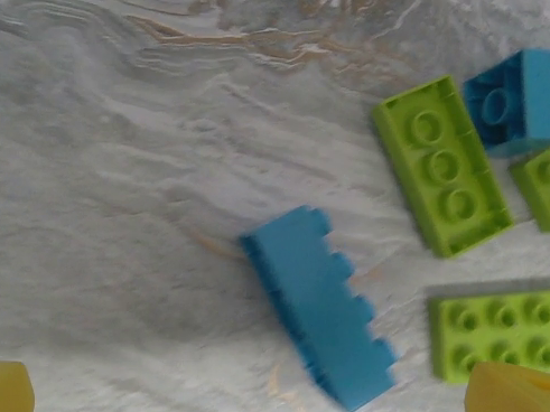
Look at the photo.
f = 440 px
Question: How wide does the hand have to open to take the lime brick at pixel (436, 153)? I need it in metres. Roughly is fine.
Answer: 0.03 metres

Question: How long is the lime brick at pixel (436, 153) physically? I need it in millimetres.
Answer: 64 millimetres

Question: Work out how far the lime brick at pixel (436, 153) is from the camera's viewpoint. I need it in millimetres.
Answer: 162 millimetres

